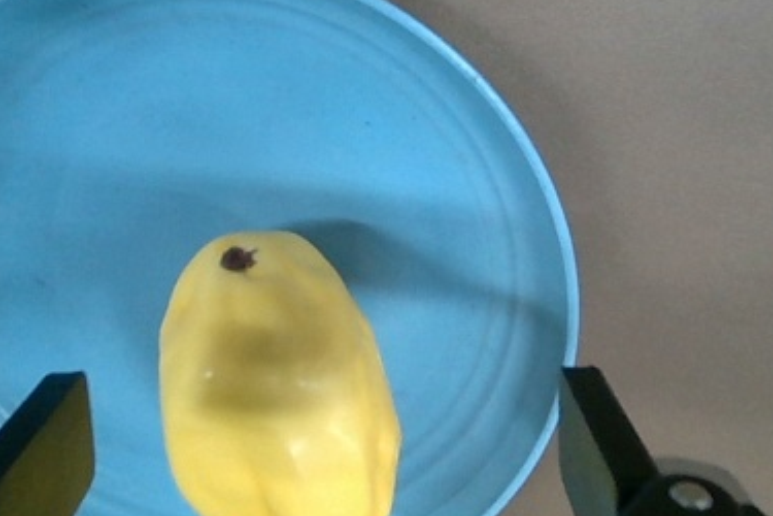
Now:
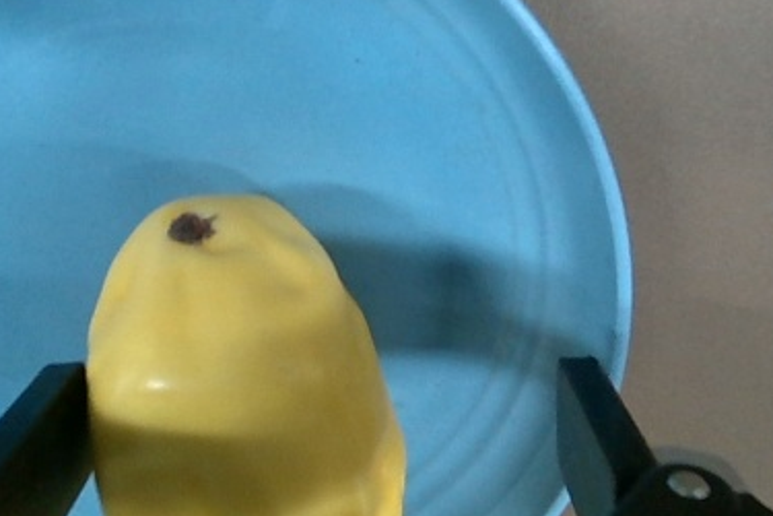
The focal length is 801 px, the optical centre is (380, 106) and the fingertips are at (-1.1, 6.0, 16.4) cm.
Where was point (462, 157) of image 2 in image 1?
[448, 195]
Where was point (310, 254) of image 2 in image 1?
[327, 279]
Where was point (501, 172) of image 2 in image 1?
[480, 208]
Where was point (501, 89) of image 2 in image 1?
[480, 148]
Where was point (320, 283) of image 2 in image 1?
[334, 301]
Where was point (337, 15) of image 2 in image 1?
[350, 88]
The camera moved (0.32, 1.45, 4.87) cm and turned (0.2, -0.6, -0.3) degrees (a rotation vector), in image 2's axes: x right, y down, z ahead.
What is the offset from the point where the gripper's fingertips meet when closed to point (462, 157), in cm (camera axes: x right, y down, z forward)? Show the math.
Match in image 1: (448, 195)
Lens distortion: small
Without the rotation = (448, 195) rotated by (-0.2, 0.6, 0.3) degrees = (456, 198)
Shift in y = 198 - 157 = 41 px
Pixels from centre = 198 - 106 = 92 px
Depth = (focal length * move down - pixels from centre * move ahead) / shift = (801 * 1.45 - 92 * 4.87) / 41 = (1161.45 - 448.04) / 41 = 713.41 / 41 = 17.4 cm
Right of the camera = (x - centre x) * depth / focal length = (462 - 380) * 17.4 / 801 = 1.8 cm
Down from the camera = (y - centre y) * depth / focal length = (157 - 106) * 17.4 / 801 = 1.1 cm
From the fingertips = (right, down, depth) - fingertips = (1.8, 1.1, 17.4) - (-1.1, 6.0, 16.4) = (2.9, -4.9, 1.0) cm
Between the fingers? no
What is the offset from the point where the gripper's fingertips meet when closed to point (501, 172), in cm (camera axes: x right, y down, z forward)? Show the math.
Match in image 1: (480, 208)
Lens distortion: small
Without the rotation = (480, 208) rotated by (-0.2, 0.6, 0.3) degrees = (488, 212)
Shift in y = 212 - 172 = 40 px
Pixels from centre = 212 - 106 = 106 px
Depth = (focal length * move down - pixels from centre * move ahead) / shift = (801 * 1.45 - 106 * 4.87) / 40 = (1161.45 - 516.22) / 40 = 645.23 / 40 = 16.1 cm
Right of the camera = (x - centre x) * depth / focal length = (501 - 380) * 16.1 / 801 = 2.4 cm
Down from the camera = (y - centre y) * depth / focal length = (172 - 106) * 16.1 / 801 = 1.3 cm
From the fingertips = (right, down, depth) - fingertips = (2.4, 1.3, 16.1) - (-1.1, 6.0, 16.4) = (3.5, -4.7, -0.3) cm
Between the fingers? no
